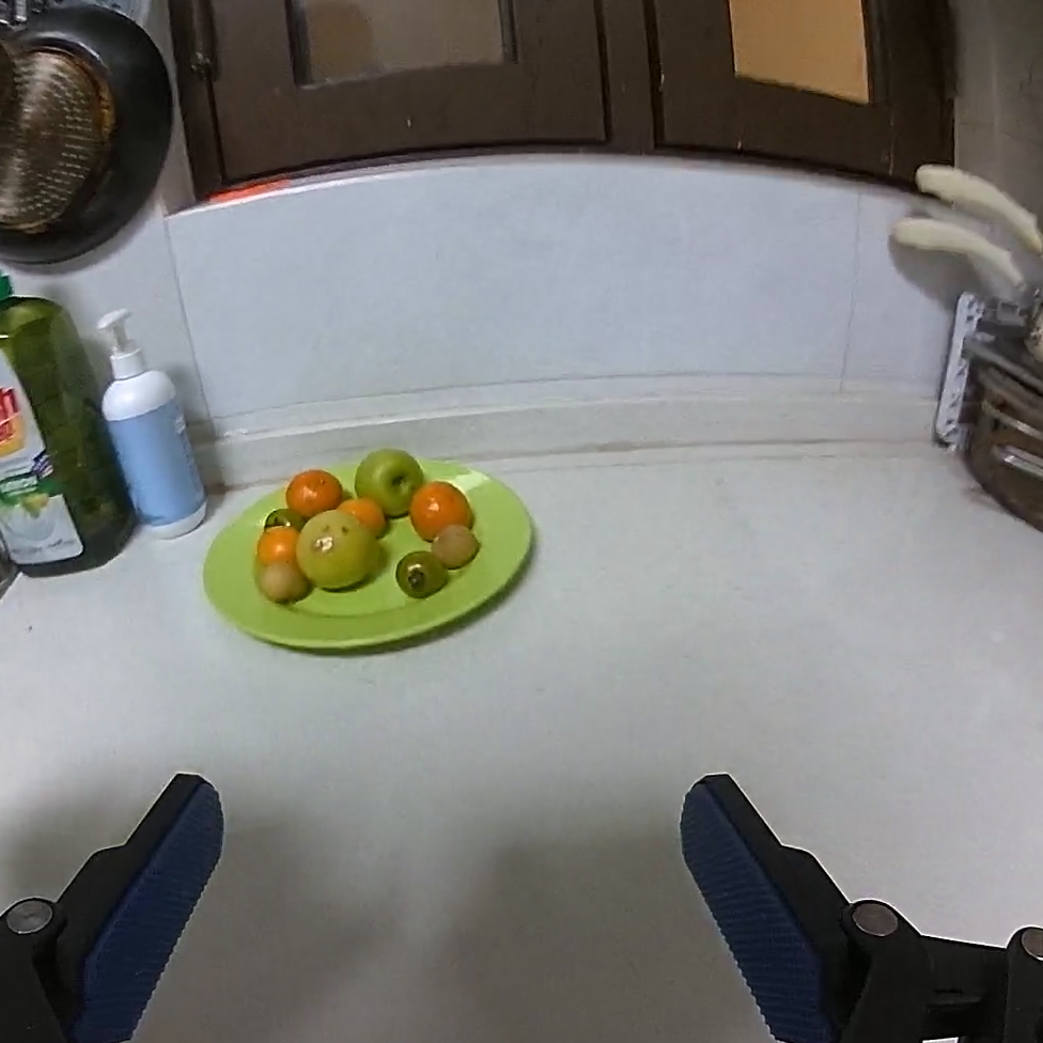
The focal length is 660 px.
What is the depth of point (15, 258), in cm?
40.9
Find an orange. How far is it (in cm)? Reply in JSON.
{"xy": [439, 502], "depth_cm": 42.9}
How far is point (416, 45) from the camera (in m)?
0.42
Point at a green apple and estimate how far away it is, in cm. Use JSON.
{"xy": [338, 550], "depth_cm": 38.7}
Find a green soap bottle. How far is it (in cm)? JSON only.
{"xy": [17, 377], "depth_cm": 37.5}
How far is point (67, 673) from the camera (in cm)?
37.8
